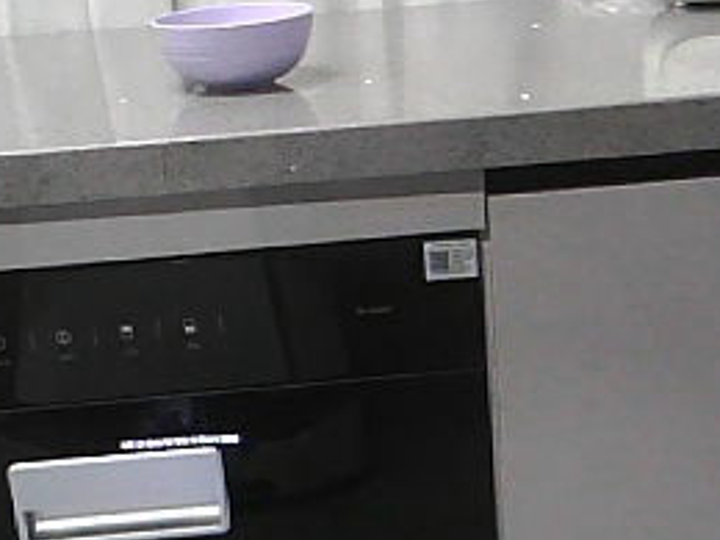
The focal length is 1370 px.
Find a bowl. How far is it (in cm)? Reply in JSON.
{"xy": [242, 45], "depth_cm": 107.1}
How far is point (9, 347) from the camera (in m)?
1.027
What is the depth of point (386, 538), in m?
1.102
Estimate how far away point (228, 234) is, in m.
1.003
